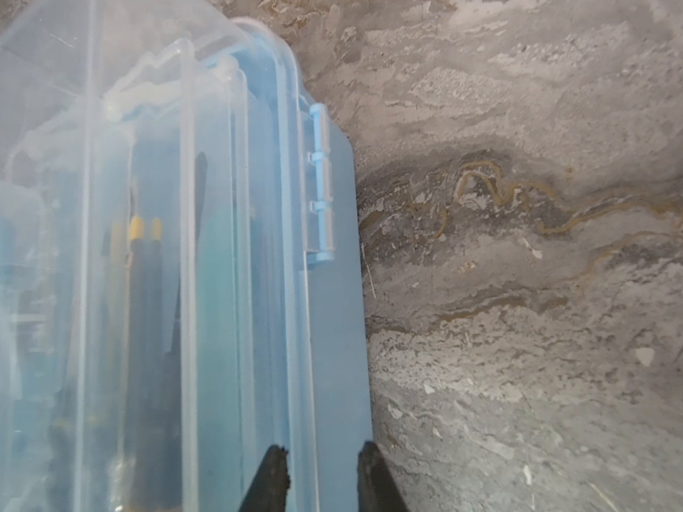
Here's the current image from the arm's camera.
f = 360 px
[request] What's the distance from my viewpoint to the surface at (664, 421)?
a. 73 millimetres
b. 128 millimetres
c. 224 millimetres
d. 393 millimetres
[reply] b.
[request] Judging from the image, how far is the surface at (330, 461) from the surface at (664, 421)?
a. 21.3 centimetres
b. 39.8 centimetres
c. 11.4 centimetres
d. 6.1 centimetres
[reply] c.
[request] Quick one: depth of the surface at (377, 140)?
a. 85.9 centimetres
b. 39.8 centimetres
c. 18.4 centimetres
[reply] c.
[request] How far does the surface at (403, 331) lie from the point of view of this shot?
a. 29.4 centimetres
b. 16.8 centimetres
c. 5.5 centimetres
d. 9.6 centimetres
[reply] b.
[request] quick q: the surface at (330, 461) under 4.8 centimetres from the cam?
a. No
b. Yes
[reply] a.
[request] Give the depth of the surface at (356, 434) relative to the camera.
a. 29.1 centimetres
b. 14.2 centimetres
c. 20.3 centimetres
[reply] b.
